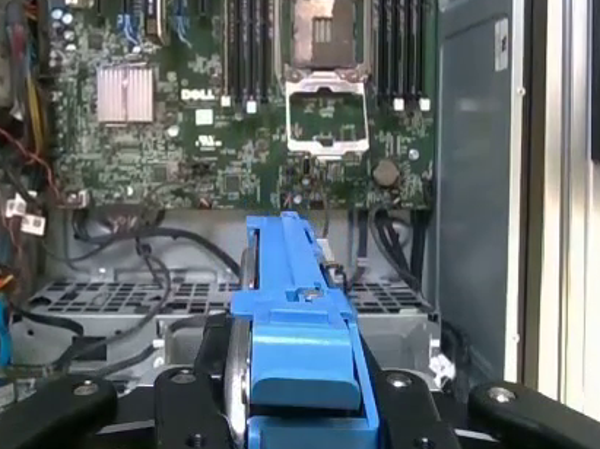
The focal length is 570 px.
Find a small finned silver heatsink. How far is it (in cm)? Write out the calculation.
Position in the image: (124, 94)
Edge pixels: (125, 63), (125, 123)
Span in the image = 123 - 63 = 60 px
Physical span ~ 4.7 cm
Depth = focal length * physical span / span in the image = 570 * 4.7 / 60 = 44.6 cm
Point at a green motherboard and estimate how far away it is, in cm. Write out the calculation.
Position in the image: (235, 57)
Edge pixels: (40, 23), (434, 18)
Span in the image = sqrt((434 - 40)**2 + (23 - 18)**2) = 394 px
Physical span ~ 31.4 cm
Depth = focal length * physical span / span in the image = 570 * 31.4 / 394 = 45.4 cm
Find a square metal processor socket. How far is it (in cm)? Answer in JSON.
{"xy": [326, 21], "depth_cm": 45.6}
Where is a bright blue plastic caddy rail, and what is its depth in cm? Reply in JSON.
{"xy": [295, 318], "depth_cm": 11.6}
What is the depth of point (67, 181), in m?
0.465
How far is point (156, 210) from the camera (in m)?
0.471
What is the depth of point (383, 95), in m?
0.459
